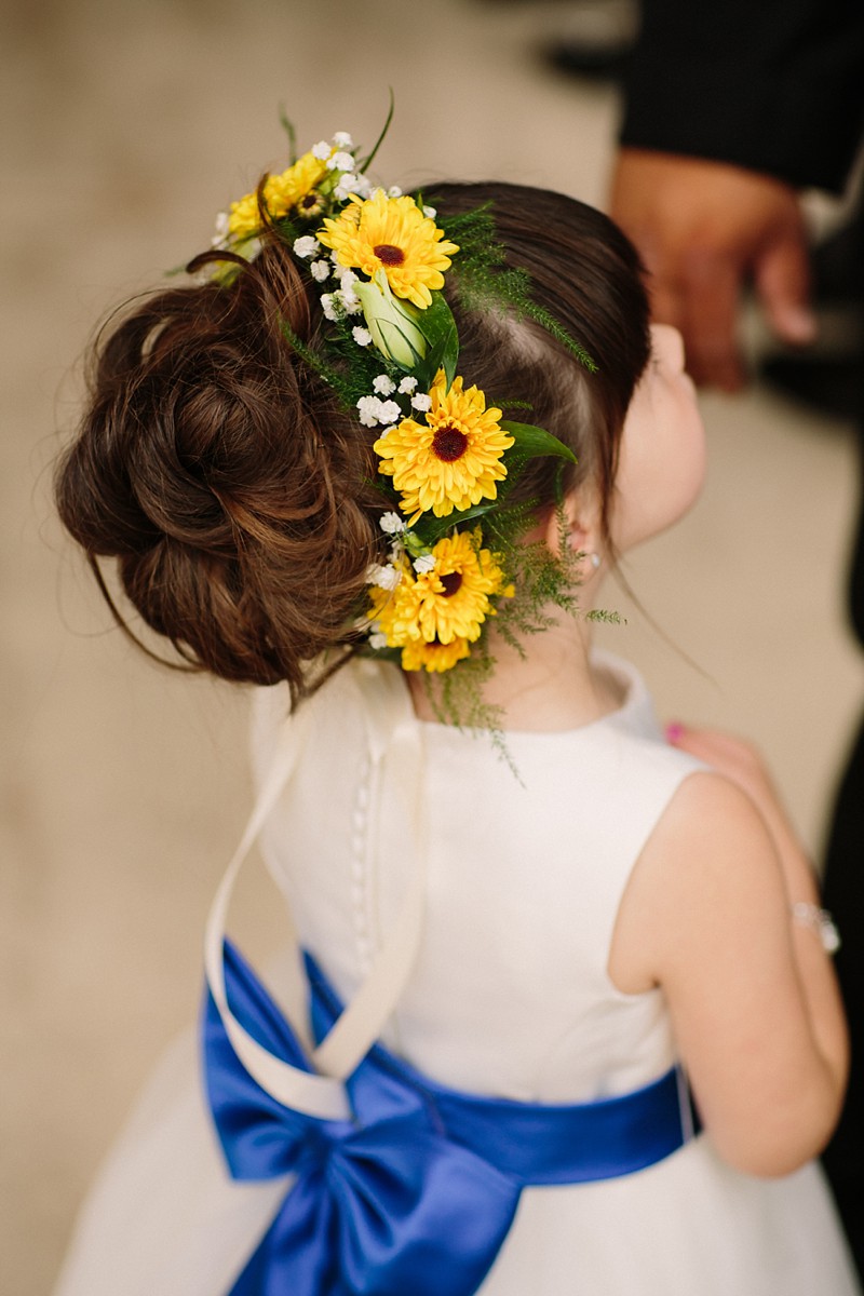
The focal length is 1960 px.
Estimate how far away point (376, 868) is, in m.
0.717
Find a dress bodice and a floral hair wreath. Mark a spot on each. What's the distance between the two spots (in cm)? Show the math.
Dress bodice: at (480, 883), depth: about 68.8 cm
Floral hair wreath: at (410, 400), depth: about 61.2 cm
Difference across the image: about 16.3 cm
Depth difference = 68.8 - 61.2 = 7.6 cm
Distance = sqrt(difference across the image^2 + depth difference^2) = sqrt(16.3^2 + 7.6^2) = 18.0 cm
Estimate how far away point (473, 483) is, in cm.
60.4
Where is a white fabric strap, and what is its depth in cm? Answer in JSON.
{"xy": [388, 959], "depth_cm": 68.8}
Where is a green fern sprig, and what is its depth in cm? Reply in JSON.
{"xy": [500, 279], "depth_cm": 62.2}
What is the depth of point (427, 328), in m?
0.609
